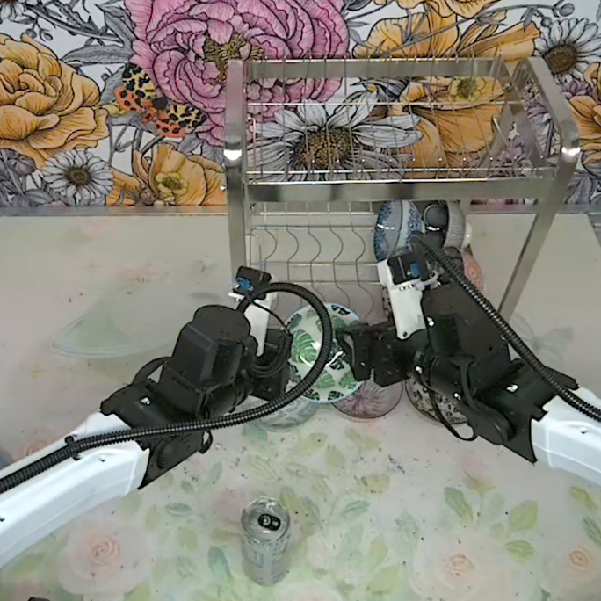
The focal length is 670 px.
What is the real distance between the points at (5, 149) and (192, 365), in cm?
73.6
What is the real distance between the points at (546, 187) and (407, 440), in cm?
40.4
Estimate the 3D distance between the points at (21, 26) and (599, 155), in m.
0.986
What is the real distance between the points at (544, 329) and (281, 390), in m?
0.544
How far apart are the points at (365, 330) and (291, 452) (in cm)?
27.2
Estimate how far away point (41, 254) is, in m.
1.162
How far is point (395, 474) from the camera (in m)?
0.918
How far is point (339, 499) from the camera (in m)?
0.891
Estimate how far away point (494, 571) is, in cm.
84.0
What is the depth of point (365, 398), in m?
0.975
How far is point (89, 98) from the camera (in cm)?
107.9
